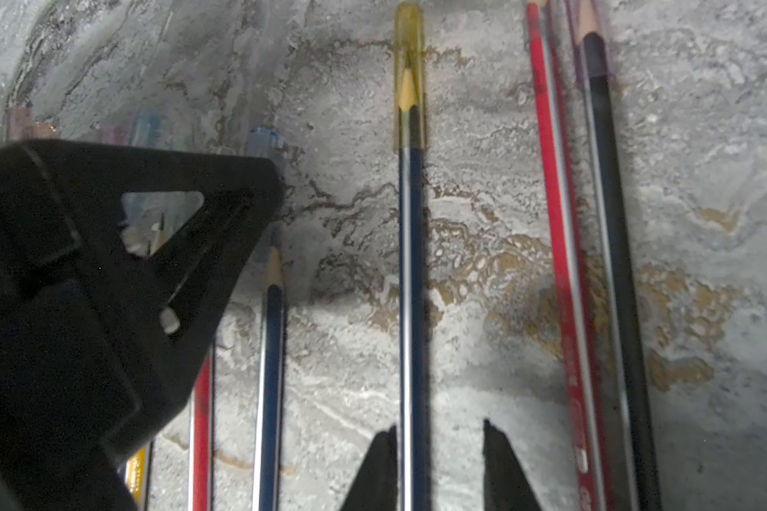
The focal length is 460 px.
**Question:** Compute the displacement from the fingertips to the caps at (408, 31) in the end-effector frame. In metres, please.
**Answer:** Go 0.014 m left, 0.065 m up and 0.100 m forward.

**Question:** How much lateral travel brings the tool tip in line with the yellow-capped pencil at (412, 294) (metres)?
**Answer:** Probably 0.011 m left.

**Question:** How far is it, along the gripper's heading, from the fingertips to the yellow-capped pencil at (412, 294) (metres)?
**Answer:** Close to 0.049 m.

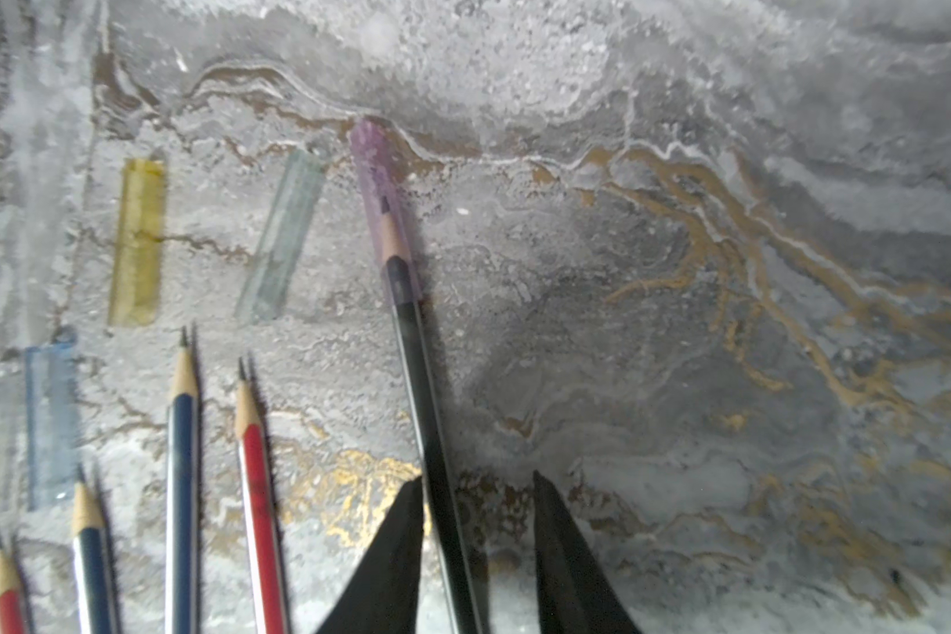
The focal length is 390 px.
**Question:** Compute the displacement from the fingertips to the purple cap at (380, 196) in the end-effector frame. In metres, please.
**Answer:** Go 0.030 m left, 0.059 m up and 0.046 m forward.

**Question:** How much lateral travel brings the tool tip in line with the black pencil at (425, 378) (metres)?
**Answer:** Probably 0.016 m left.

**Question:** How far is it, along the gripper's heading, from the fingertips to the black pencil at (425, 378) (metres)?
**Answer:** Close to 0.021 m.

